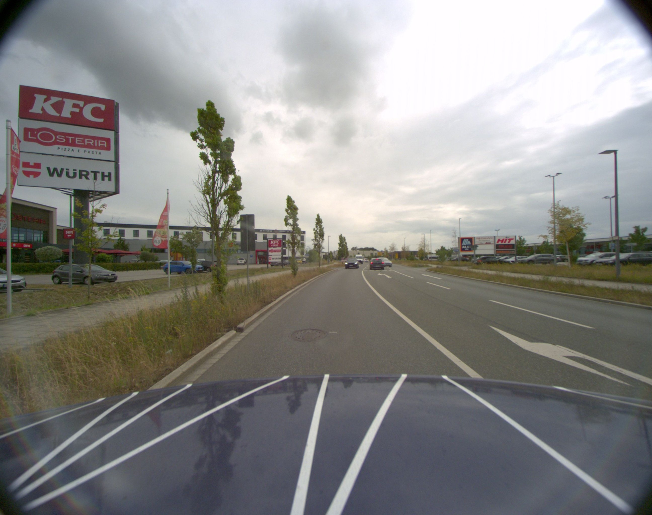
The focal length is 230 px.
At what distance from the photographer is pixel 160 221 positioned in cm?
1604

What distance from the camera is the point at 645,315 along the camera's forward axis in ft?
21.1

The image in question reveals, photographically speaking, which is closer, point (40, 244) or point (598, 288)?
point (598, 288)

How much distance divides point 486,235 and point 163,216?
41117 millimetres

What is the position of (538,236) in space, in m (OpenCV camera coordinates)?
(16.83, -1.86, 18.27)

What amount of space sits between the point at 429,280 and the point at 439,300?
830cm

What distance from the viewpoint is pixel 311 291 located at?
11.8 metres

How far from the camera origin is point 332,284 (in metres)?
14.3

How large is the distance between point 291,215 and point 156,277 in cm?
1542

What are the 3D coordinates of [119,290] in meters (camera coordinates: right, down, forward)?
(-14.32, 2.10, 15.79)

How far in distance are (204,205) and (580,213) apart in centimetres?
2456

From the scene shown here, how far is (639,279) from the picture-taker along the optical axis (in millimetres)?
11632

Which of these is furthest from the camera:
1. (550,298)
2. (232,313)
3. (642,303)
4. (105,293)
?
(105,293)

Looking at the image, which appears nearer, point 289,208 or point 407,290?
point 407,290

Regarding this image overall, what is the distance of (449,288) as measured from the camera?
11.8 m

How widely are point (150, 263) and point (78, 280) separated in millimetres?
20936

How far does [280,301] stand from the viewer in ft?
28.0

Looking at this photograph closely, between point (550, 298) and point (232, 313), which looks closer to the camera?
point (232, 313)

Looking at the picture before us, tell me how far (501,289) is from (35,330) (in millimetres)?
16974

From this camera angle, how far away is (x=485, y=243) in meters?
35.5

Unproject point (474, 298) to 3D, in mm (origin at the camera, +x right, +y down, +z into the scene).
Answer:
(5602, 1473, 8701)

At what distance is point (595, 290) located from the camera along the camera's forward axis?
32.7 feet

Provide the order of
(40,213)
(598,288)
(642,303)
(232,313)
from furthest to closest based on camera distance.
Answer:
(40,213) → (598,288) → (642,303) → (232,313)
